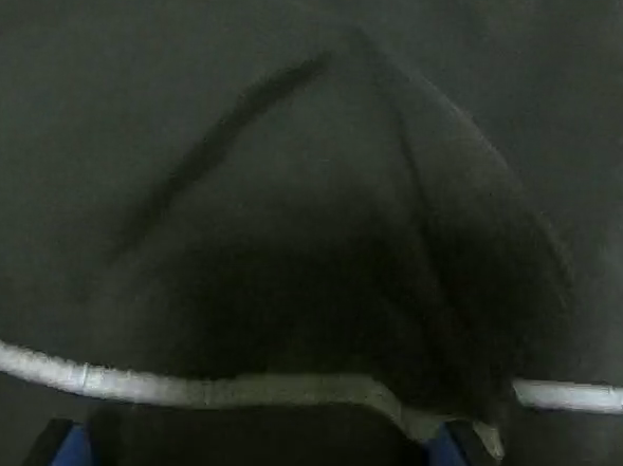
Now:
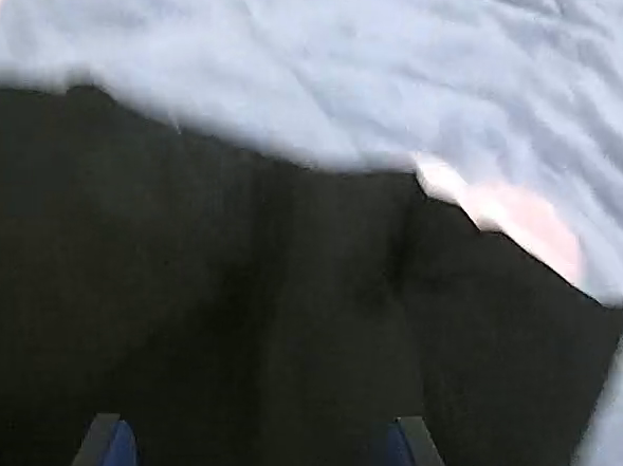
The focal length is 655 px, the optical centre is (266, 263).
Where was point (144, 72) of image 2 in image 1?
out of view
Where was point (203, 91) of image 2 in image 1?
out of view
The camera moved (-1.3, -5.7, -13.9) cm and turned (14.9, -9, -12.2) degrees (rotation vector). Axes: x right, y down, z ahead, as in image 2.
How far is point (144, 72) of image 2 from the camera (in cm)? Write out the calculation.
Match in image 1: out of view, so can't triangulate
Estimated depth ≈ 48.9 cm
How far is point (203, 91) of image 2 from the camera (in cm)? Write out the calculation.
Match in image 1: out of view, so can't triangulate
Estimated depth ≈ 47.9 cm
